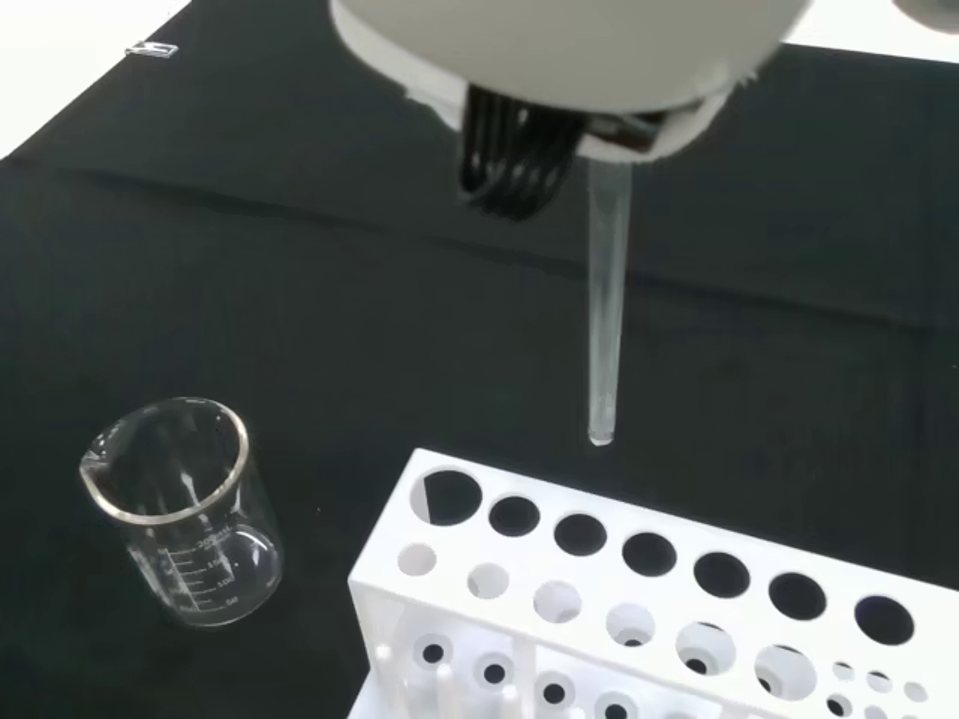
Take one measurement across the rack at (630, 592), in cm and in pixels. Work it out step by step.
Actual size ≈ 22.7 cm
Edge pixels: (348, 584), (928, 584)
Size in the image = 928 - 348 = 580 px
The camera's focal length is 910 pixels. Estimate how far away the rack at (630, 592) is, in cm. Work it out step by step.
Depth = focal length × actual size / size in the image = 910 × 22.7 / 580 = 35.6 cm
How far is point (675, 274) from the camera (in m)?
0.62
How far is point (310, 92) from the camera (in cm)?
80.9
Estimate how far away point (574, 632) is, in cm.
34.9
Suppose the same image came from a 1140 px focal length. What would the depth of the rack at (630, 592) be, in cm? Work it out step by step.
Depth = focal length × actual size / size in the image = 1140 × 22.7 / 580 = 44.6 cm
